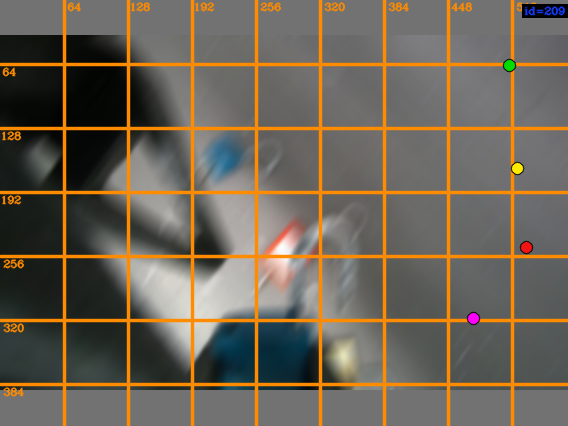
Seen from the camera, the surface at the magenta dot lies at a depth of 9.5 inches.
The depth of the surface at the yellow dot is 10.8 inches.
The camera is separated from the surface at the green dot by 11.7 inches.
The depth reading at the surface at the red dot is 10.1 inches.
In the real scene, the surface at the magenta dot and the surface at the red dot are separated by 3.5 inches, point to point.
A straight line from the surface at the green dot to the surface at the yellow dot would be 4.6 inches long.
